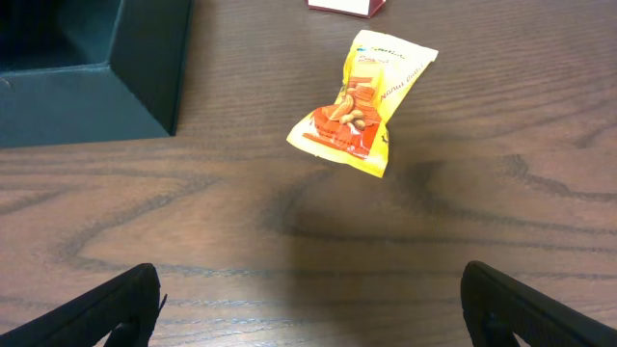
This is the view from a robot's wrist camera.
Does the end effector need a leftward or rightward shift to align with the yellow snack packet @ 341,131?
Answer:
From what I can see, right.
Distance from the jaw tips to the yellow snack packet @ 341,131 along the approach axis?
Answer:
Something like 11.8 centimetres.
